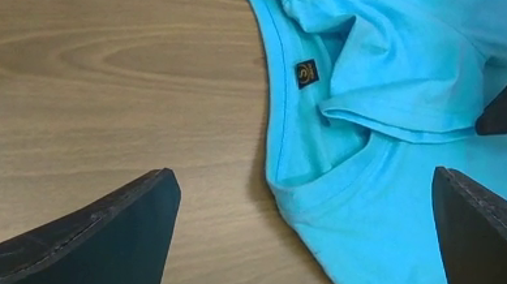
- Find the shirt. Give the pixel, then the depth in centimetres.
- (425, 65), 42.2 centimetres
